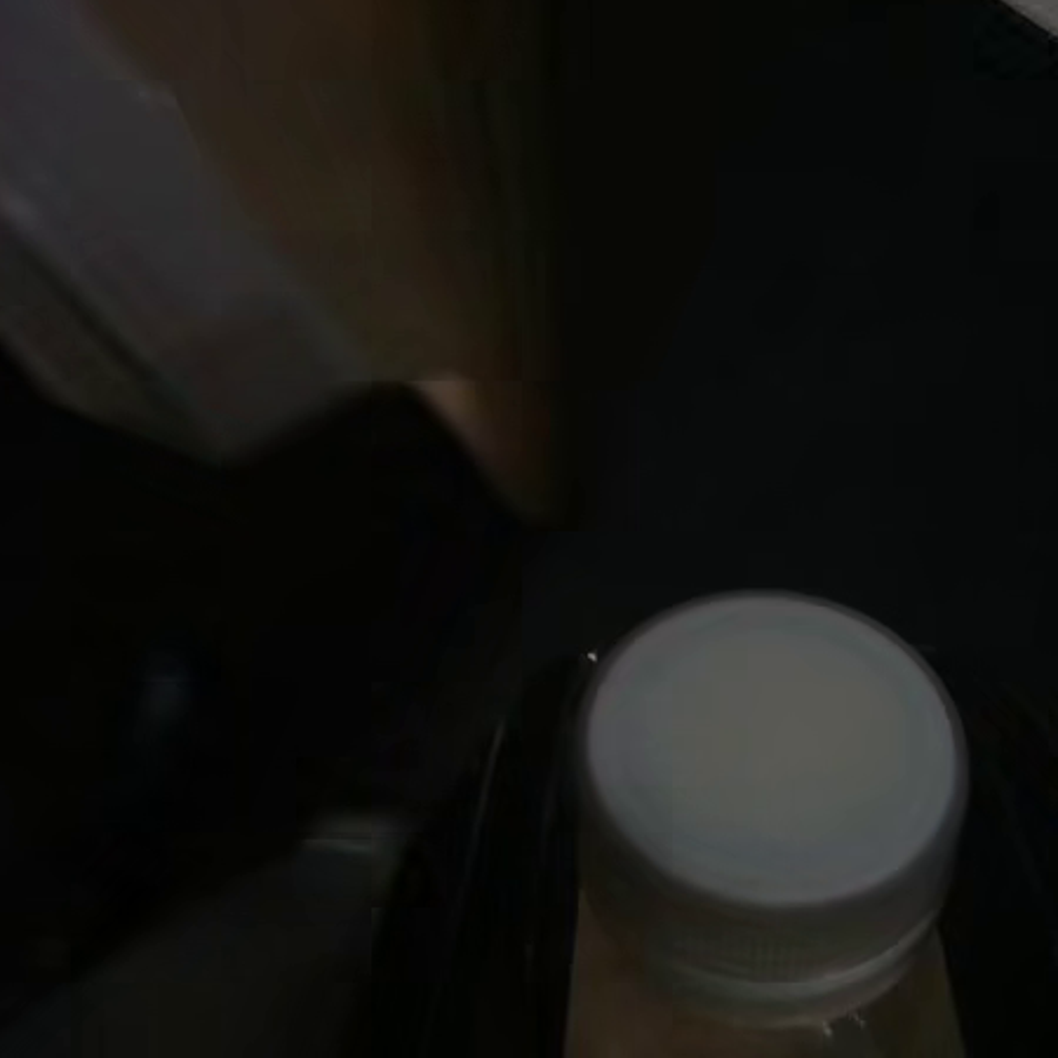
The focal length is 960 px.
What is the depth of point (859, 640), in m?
0.087
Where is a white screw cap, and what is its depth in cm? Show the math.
Location: (772, 777)
Edges: (581, 811), (965, 811)
Size in pixels = 965 - 581 = 384 px
Real size ~ 3.0 cm
Distance = focal length * real size / size in pixels = 960 * 3.0 / 384 = 7.5 cm
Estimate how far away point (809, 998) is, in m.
0.073
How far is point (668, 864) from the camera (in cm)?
7.2
